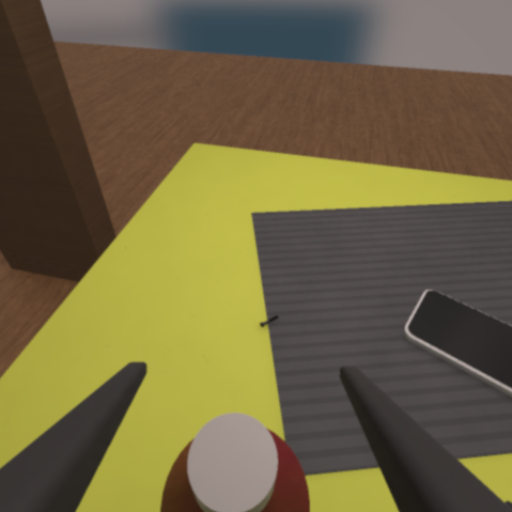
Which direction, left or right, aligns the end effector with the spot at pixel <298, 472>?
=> right
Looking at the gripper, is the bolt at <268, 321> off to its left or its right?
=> It's right for the bolt at <268, 321>.
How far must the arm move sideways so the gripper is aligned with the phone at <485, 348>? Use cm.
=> Roughly 21 centimeters right.
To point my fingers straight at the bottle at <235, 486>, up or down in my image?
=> In the picture, down.
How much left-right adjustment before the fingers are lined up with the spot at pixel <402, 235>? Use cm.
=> Maybe 20 centimeters right.
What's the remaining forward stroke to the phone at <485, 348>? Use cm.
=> Still 18 centimeters.
